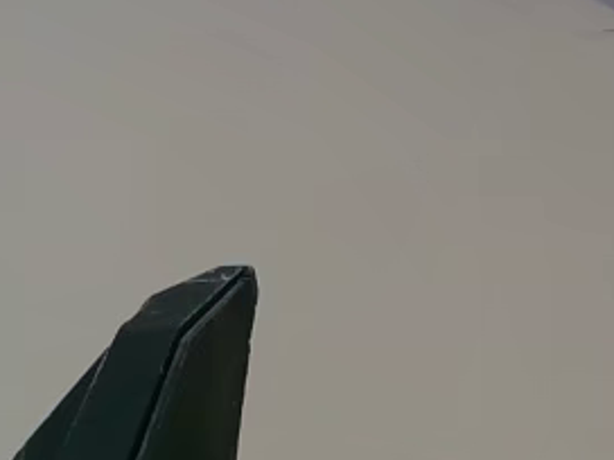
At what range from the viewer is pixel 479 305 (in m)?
0.26

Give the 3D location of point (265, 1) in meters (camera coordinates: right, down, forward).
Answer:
(-0.020, -0.117, 0.466)

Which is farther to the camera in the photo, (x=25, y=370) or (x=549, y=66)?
(x=549, y=66)

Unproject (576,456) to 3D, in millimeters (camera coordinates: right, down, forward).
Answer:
(65, 55, 209)

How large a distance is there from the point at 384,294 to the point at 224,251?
51 mm

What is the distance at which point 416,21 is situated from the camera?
454mm

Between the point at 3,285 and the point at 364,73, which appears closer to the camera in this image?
the point at 3,285

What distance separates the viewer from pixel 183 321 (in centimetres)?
10.3

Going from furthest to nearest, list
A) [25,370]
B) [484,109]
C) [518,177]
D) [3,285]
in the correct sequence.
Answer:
[484,109] → [518,177] → [3,285] → [25,370]

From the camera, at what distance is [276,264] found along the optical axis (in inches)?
10.72

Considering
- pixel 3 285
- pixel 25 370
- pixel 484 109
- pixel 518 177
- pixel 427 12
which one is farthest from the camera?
pixel 427 12

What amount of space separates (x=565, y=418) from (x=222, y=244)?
118 mm

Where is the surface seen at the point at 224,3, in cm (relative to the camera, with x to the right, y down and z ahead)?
(-4.0, -11.4, 45.9)

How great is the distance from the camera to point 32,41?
40.6 cm

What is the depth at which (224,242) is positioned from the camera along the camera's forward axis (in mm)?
282

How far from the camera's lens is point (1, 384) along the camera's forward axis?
0.752ft

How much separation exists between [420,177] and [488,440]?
0.13 meters

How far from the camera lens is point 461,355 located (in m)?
0.24

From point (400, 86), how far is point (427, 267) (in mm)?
133

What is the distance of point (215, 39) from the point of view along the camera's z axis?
1.368 ft

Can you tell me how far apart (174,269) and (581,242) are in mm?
131

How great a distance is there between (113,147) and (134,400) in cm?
24.6
